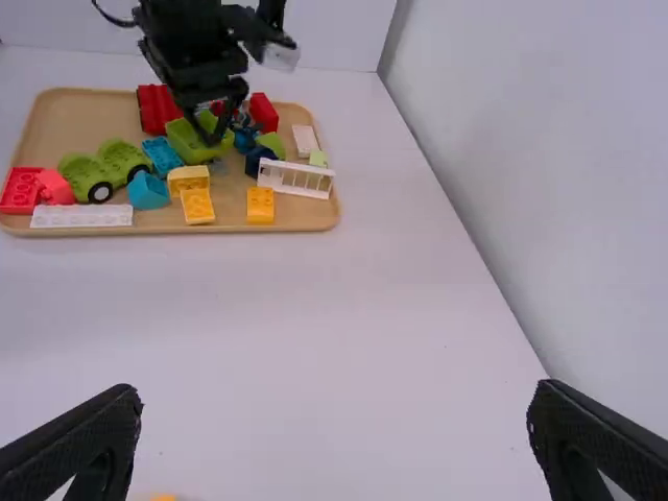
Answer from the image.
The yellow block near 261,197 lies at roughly 50.1 cm from the camera.
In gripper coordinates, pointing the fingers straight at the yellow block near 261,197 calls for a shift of 9.3 cm left and 8.3 cm down.
